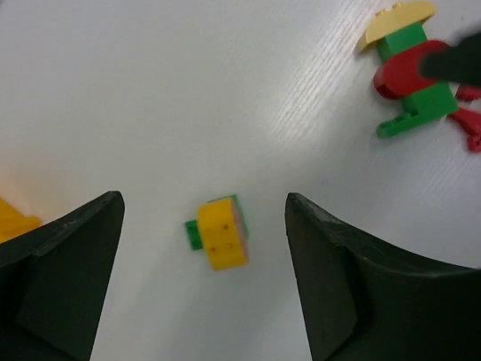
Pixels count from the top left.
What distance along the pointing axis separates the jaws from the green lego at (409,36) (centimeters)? Estimated 19.2 cm.
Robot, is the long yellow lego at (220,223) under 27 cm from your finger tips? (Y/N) Y.
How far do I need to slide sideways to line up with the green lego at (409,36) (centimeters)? Best guess: 17.5 cm to the right.
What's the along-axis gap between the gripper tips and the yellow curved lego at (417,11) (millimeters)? 207 mm forward.
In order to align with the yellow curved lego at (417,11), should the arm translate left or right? Should be right.
